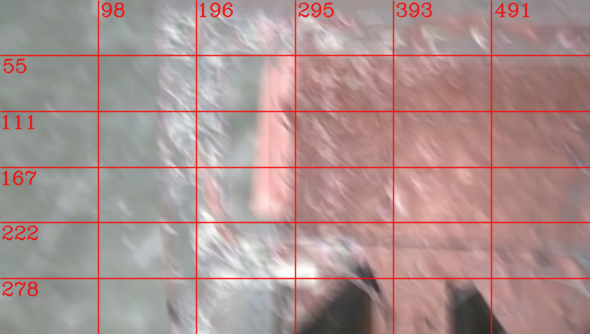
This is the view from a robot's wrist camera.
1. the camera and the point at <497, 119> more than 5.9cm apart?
Yep
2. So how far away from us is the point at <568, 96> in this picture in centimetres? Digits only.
12.1
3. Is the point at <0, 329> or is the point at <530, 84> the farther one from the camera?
point at <0, 329>
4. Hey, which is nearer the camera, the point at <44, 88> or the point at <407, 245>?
point at <407, 245>
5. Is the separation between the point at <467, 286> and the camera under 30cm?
Yep
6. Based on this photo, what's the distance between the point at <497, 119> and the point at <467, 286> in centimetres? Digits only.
3.5
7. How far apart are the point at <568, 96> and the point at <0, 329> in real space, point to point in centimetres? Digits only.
30.2
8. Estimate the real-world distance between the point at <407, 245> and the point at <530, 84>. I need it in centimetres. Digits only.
4.1
